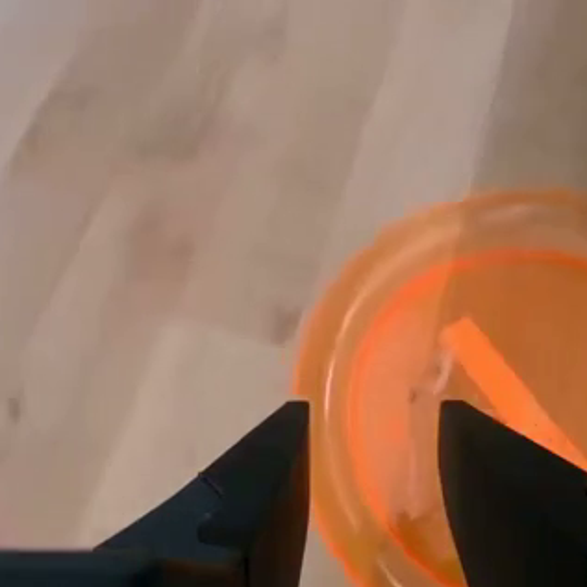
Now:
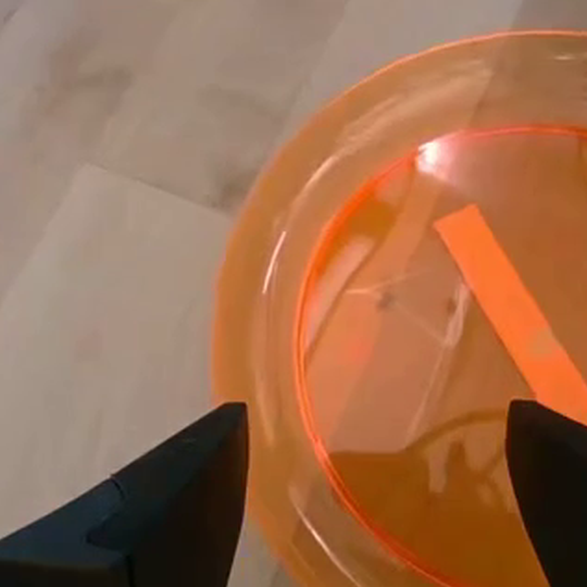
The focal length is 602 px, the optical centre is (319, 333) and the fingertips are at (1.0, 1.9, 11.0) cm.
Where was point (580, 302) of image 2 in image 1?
[558, 383]
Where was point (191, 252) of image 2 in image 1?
[261, 377]
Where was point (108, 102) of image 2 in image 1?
[179, 266]
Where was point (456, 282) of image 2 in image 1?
[463, 377]
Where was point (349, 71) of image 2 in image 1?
[359, 226]
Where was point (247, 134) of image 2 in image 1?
[290, 281]
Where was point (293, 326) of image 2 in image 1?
[348, 424]
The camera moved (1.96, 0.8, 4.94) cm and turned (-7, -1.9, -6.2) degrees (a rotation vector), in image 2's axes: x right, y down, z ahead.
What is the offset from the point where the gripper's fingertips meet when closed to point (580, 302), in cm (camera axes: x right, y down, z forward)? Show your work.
In image 1: (558, 383)
Lens distortion: small
Corrected for the turn = (558, 383) rotated by (7, 1.9, 6.2) degrees = (577, 336)
Shift in y = 336 - 302 = 34 px
Pixels from centre = 336 - 333 = 3 px
Depth = (focal length * move down - pixels from centre * move ahead) / shift = (602 * 0.8 - 3 * 4.94) / 34 = (481.6 - 14.82) / 34 = 466.78 / 34 = 13.7 cm
Right of the camera = (x - centre x) * depth / focal length = (580 - 319) * 13.7 / 602 = 5.9 cm
Down from the camera = (y - centre y) * depth / focal length = (302 - 333) * 13.7 / 602 = -0.7 cm
From the fingertips = (right, down, depth) - fingertips = (5.9, -0.7, 13.7) - (1.0, 1.9, 11.0) = (4.9, -2.6, 2.7) cm
Between the fingers? no
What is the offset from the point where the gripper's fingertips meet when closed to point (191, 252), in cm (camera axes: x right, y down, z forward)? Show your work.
In image 1: (261, 377)
Lens distortion: small
Corrected for the turn = (261, 377) rotated by (7, 1.9, 6.2) degrees = (281, 298)
Shift in x = 281 - 191 = 90 px
Pixels from centre = 281 - 319 = -38 px
Depth = (focal length * move right - pixels from centre * move ahead) / shift = (602 * 1.96 - (-38) * 4.94) / 90 = (1179.92 - (-187.72)) / 90 = 1367.64 / 90 = 15.2 cm
Right of the camera = (x - centre x) * depth / focal length = (191 - 319) * 15.2 / 602 = -3.2 cm
Down from the camera = (y - centre y) * depth / focal length = (252 - 333) * 15.2 / 602 = -2.0 cm
From the fingertips = (right, down, depth) - fingertips = (-3.2, -2.0, 15.2) - (1.0, 1.9, 11.0) = (-4.2, -3.9, 4.2) cm
Between the fingers? no
